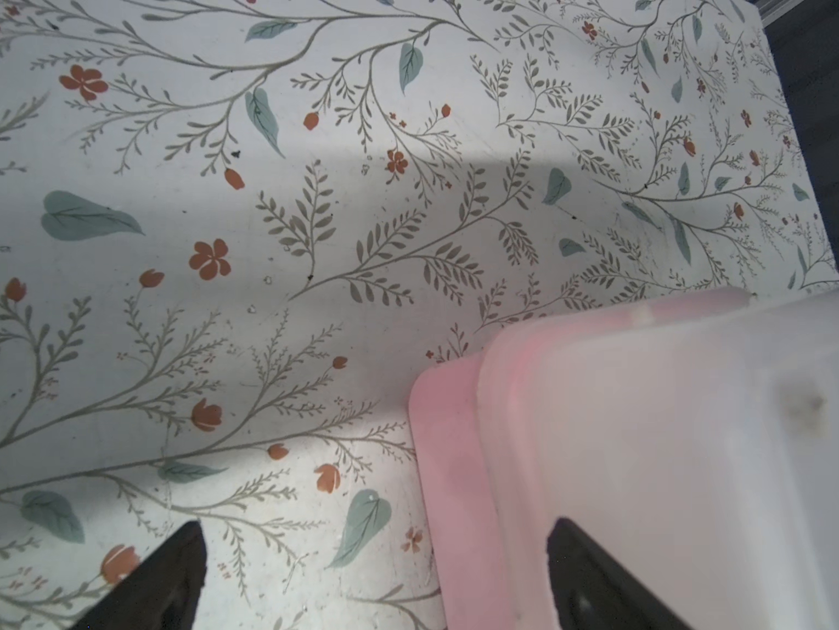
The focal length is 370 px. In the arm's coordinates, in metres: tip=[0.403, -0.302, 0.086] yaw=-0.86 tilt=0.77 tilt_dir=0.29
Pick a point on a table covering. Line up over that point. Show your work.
Table covering: at (191, 353)
Going straight down, the gripper lands at: (311, 495)
Error right in the picture ~ -0.051 m
Error up in the picture ~ 0.053 m
Picture right, in the arm's axes = (cos(yaw), sin(yaw)) = (cos(-0.86), sin(-0.86)) = (0.652, -0.758)
Picture up, in the arm's axes = (-sin(yaw), cos(yaw)) = (0.758, 0.652)
Move = error right * picture right + error up * picture up = -0.051 * (0.652, -0.758) + 0.053 * (0.758, 0.652) = (0.007, 0.073) m
Target = tip + move = (0.403, -0.302) + (0.007, 0.073) = (0.410, -0.229) m
Distance to move = sqrt(0.007**2 + 0.073**2) = 0.073 m
Lined up already (within 0.02 m)? 0.073 >= 0.02, so no
